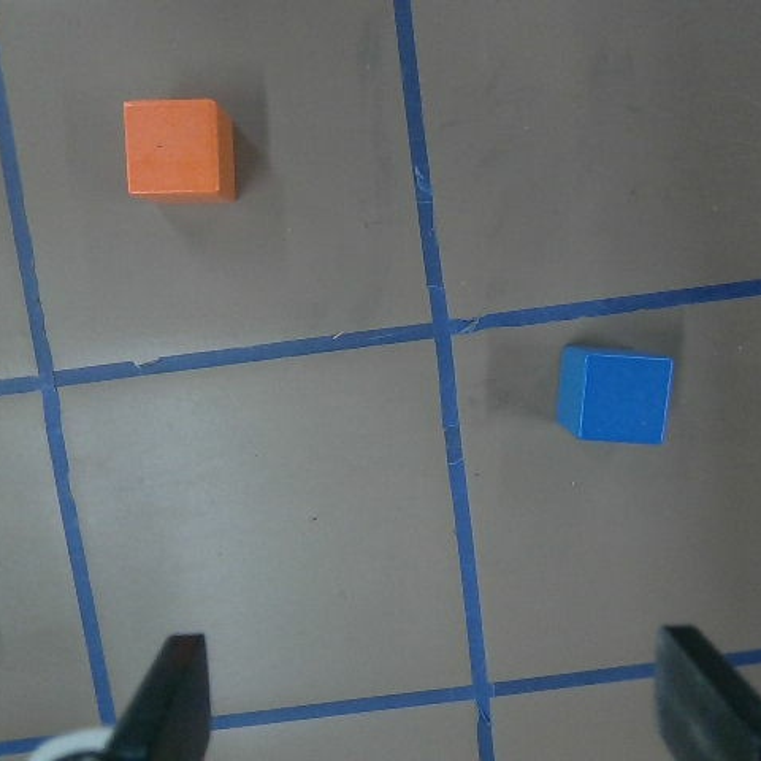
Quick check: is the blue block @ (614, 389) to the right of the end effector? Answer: Yes
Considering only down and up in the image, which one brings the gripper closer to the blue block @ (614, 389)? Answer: Up
